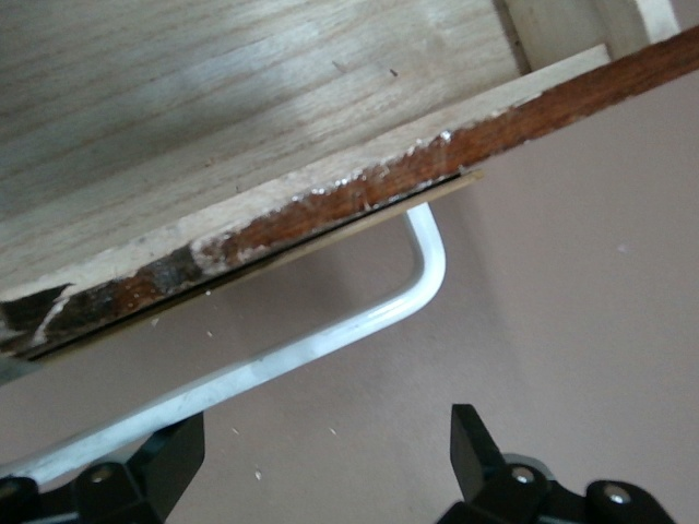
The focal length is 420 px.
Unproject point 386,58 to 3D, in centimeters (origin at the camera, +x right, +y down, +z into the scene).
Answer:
(1.4, -8.6, 17.4)

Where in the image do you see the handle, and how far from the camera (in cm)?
(421, 294), 14.2 cm

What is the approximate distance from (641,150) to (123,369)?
0.38 m

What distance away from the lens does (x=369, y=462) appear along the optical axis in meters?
0.28

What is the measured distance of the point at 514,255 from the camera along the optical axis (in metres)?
0.29

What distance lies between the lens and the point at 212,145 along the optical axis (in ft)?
0.56

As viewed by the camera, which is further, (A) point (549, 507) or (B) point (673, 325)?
(B) point (673, 325)

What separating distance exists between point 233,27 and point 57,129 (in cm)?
8.1

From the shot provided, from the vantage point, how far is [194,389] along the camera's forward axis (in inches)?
5.21

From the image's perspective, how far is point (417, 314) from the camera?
28.3 cm

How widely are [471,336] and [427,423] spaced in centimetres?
6.5

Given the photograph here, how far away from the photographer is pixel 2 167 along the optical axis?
0.548 feet

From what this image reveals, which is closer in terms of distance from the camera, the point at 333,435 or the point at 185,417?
the point at 185,417

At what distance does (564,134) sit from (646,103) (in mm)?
67

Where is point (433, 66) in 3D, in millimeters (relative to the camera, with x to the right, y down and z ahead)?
(33, -83, 175)

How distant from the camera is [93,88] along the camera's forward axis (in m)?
0.17

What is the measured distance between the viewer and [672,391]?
0.30 m
